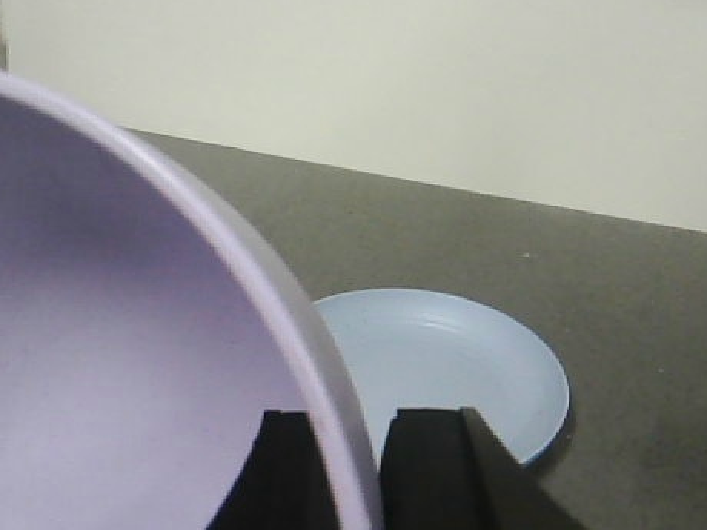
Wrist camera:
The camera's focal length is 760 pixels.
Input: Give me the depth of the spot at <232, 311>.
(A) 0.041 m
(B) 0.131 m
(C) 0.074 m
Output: (B)
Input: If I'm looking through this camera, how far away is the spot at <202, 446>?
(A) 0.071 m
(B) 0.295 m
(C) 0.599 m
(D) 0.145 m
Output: (D)
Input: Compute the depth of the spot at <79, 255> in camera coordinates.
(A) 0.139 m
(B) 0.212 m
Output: (A)
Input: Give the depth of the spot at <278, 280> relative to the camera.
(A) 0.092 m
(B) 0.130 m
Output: (A)
